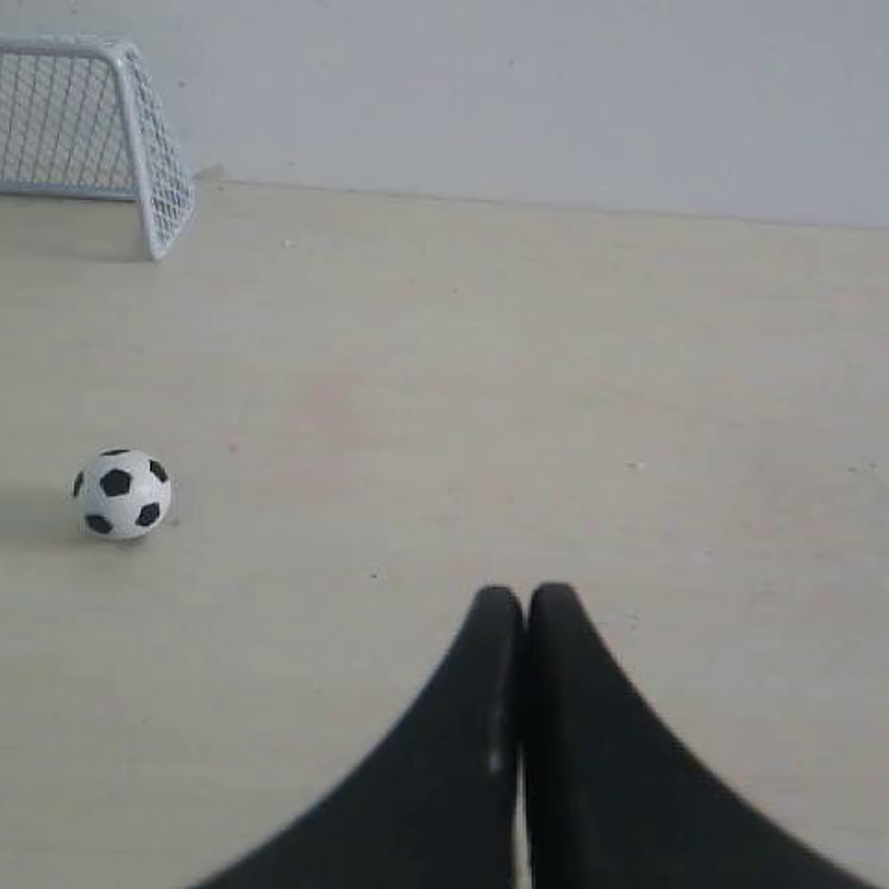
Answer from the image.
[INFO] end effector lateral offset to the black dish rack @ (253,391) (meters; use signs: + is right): not found
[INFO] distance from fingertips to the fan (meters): not found
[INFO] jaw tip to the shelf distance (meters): can't see any shelf
